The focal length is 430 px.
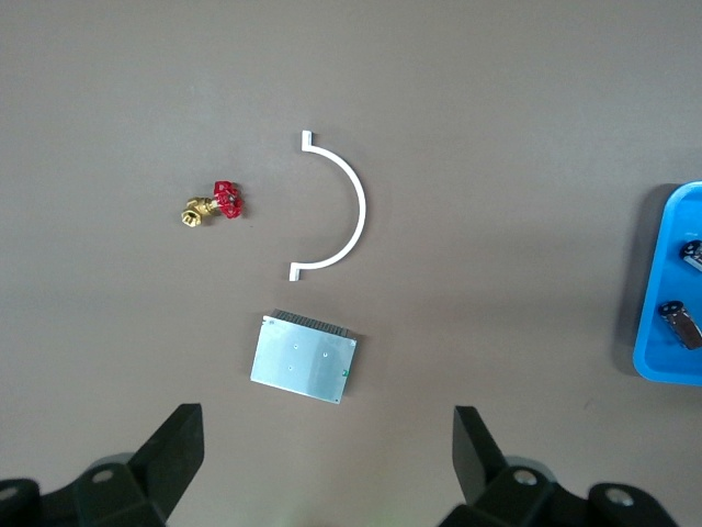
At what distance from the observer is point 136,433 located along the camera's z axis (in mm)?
661

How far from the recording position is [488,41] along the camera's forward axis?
1.719ft

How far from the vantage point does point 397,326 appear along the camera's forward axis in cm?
60.1

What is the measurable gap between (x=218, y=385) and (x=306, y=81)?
0.450 m

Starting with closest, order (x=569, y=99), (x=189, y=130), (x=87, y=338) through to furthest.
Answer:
(x=569, y=99) → (x=189, y=130) → (x=87, y=338)

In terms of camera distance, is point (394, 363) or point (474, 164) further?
point (394, 363)

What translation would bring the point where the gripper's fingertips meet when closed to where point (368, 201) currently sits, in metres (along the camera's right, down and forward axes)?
(0.028, -0.152, 0.407)

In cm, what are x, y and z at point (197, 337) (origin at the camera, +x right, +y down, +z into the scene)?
(-23.0, 10.2, 62.4)

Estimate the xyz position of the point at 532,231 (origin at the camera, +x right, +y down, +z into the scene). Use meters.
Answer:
(0.237, -0.049, 0.564)

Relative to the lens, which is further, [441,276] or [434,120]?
[441,276]

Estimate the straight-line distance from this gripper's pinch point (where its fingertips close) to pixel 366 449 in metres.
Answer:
0.522

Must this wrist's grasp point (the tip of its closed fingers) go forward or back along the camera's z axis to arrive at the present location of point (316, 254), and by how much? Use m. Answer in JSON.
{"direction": "forward", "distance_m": 0.425}

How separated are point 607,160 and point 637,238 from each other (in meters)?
0.112

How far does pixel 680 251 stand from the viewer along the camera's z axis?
0.551 m

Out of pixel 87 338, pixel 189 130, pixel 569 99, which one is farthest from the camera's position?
pixel 87 338

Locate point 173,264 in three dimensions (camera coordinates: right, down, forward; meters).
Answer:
(-0.258, -0.006, 0.605)

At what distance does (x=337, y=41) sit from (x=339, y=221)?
228 millimetres

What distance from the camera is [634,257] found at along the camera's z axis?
56.2 cm

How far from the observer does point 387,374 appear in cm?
61.6

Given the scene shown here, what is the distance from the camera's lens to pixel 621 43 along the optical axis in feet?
1.689

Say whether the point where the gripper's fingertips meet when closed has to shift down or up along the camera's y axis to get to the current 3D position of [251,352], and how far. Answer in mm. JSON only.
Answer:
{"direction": "down", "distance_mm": 62}

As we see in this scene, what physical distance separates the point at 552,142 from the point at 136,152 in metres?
0.553

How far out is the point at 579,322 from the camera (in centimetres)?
58.3

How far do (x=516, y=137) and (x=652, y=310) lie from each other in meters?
0.283

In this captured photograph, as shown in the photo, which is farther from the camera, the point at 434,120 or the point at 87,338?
the point at 87,338

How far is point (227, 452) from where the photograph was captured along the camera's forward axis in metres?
0.657

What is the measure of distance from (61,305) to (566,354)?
0.737 metres
